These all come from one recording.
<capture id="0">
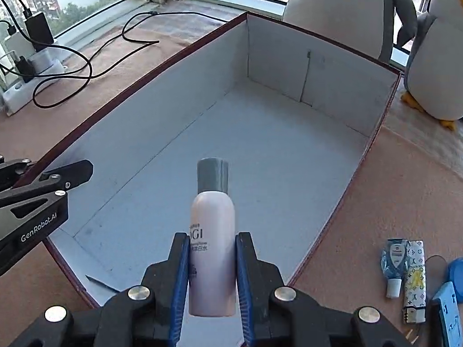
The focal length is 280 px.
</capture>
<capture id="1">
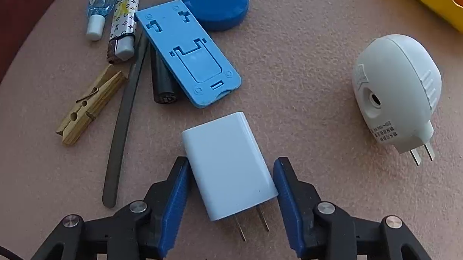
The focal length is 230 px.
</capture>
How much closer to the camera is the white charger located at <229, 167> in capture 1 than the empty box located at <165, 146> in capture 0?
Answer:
20 cm.
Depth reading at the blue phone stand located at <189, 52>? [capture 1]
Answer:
14 cm.
